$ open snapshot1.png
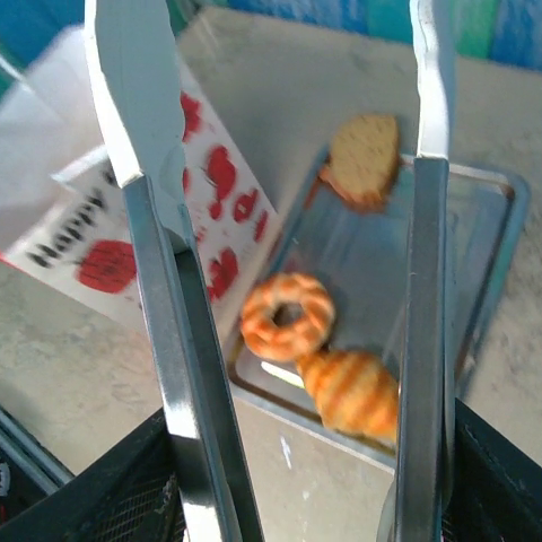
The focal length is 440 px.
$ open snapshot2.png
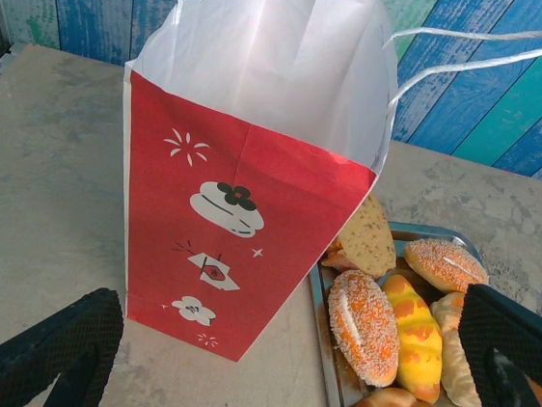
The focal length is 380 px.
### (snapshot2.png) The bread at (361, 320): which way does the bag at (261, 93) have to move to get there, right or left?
Right.

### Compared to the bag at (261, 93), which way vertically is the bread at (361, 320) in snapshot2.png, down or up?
Down.

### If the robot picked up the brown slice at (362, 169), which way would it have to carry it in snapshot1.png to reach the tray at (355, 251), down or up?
Down.

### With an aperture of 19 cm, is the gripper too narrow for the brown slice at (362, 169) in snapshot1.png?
No.

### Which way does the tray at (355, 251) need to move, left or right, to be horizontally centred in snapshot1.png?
Left.

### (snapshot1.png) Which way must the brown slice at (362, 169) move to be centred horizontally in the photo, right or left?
Left.

